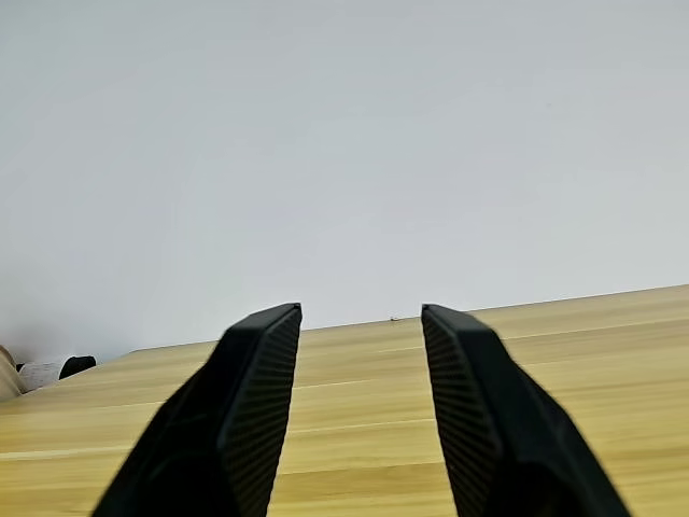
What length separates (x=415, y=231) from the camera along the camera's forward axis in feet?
2.14

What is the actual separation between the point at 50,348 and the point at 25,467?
616mm

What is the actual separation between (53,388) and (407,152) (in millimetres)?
768

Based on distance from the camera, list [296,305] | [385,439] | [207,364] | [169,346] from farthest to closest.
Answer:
[169,346] > [385,439] > [296,305] > [207,364]

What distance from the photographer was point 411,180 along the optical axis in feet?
2.07

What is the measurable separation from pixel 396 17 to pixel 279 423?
68.8 cm

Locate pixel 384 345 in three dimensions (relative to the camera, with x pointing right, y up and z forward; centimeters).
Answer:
(6.2, -11.2, 55.5)

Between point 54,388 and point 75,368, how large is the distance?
248 mm

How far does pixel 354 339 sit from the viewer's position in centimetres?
60.4

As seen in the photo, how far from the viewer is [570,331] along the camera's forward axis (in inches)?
19.91

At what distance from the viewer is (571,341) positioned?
0.47 metres

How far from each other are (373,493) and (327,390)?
0.18 meters

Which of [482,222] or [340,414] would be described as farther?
[482,222]

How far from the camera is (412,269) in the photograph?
2.198ft

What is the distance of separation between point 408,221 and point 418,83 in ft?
0.80

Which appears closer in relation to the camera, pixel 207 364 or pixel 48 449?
pixel 207 364

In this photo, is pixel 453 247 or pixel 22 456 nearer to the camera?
pixel 22 456

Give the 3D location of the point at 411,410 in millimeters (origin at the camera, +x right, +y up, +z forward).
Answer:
(66, -137, 341)

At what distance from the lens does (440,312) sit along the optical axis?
0.09 metres

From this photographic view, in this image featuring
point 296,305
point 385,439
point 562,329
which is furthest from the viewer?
point 562,329

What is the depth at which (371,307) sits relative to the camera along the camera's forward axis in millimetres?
696

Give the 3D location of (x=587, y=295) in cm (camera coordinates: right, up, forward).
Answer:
(48.5, -3.2, 66.4)

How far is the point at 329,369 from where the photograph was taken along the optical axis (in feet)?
1.56
